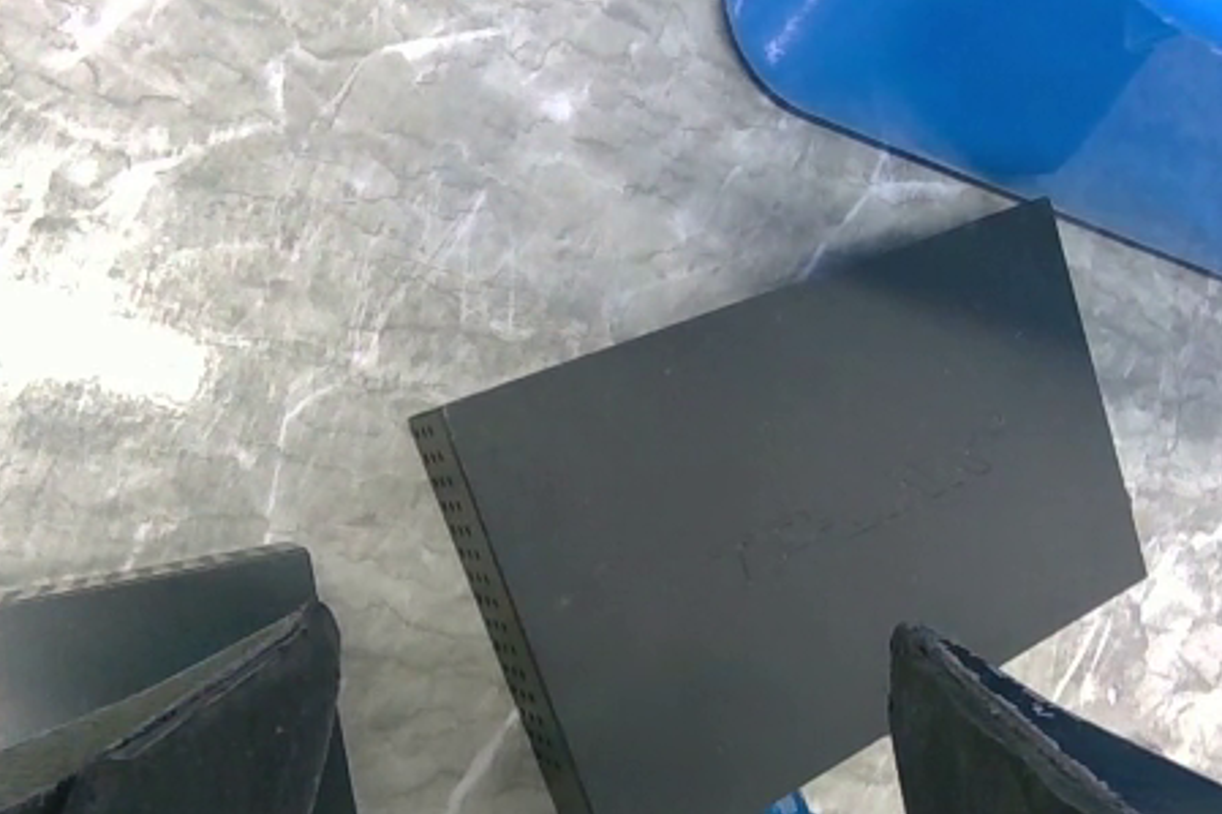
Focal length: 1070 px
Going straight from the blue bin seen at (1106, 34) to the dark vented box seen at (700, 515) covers 10.8 centimeters.
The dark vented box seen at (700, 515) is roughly 9.7 centimeters across.
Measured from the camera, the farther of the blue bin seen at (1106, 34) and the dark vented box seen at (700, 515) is the dark vented box.
